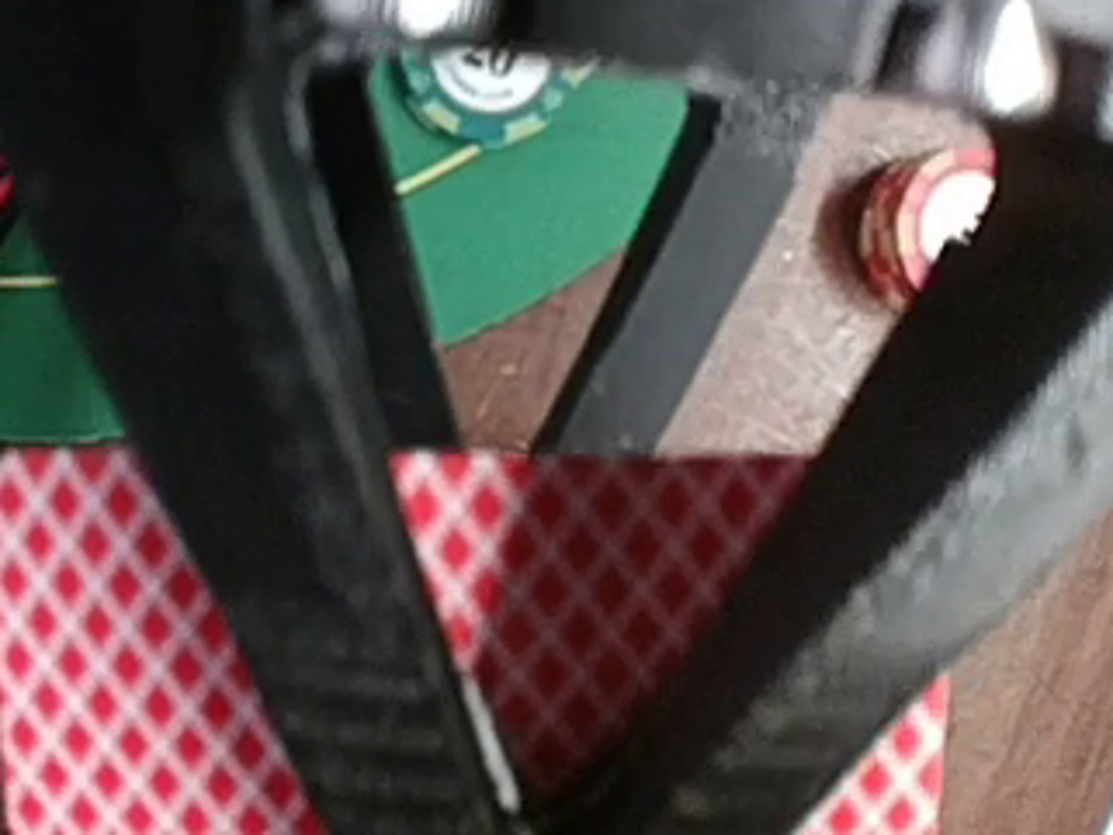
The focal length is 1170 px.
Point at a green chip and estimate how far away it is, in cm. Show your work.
Pixel: (480, 95)
Endpoints: (407, 98), (566, 98)
Span in pixels = 566 - 407 = 159 px
Actual span ≈ 3.5 cm
Distance = focal length * actual span / span in pixels = 1170 * 3.5 / 159 = 25.8 cm
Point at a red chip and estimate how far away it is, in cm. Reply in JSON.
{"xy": [927, 199], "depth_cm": 24.4}
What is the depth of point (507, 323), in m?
0.262
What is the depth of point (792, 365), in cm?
26.6
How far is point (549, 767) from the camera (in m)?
0.069
